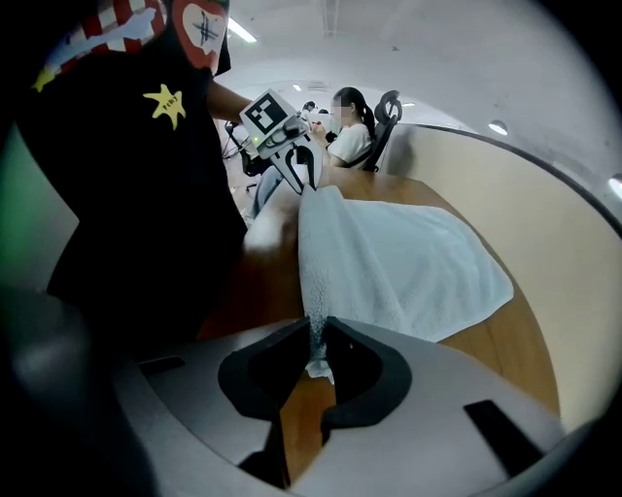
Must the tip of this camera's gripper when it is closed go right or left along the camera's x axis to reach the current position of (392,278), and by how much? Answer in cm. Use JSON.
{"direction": "right", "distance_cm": 10.1}

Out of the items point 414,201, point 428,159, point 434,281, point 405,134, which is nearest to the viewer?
point 434,281

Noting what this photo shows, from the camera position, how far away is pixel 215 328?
12.5cm

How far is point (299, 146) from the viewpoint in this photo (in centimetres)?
24.7

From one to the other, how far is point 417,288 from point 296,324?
0.15 m

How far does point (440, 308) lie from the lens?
0.14 m

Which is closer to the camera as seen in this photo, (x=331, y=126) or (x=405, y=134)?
(x=405, y=134)

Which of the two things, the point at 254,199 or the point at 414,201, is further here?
the point at 254,199

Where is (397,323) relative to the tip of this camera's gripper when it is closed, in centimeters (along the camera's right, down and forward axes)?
(9.0, 2.7, 2.6)

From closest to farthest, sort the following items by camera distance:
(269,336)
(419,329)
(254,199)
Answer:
(269,336) → (419,329) → (254,199)

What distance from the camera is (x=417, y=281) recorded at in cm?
16.8

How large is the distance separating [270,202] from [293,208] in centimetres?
6.0

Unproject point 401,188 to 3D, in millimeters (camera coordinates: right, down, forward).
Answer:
(294, -204, 452)

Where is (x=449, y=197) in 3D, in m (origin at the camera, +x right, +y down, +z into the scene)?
(0.483, -0.182, 0.414)

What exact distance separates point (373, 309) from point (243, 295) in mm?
145

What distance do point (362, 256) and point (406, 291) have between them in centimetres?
7.0

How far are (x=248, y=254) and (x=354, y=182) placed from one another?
39.5 cm

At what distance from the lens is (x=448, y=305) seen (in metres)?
0.15

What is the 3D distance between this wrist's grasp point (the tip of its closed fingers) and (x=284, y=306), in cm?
5.6

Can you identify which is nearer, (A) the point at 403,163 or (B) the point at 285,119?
(B) the point at 285,119

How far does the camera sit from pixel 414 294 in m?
0.16

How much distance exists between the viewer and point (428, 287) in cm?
16.1

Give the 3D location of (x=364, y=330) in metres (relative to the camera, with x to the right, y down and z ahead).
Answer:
(0.029, 0.052, 0.082)

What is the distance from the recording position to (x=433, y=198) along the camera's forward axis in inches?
16.78

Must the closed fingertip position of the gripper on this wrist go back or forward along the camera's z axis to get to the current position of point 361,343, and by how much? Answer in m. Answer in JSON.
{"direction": "back", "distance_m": 0.038}

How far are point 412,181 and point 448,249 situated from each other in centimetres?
47.5

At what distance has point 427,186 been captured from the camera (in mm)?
513
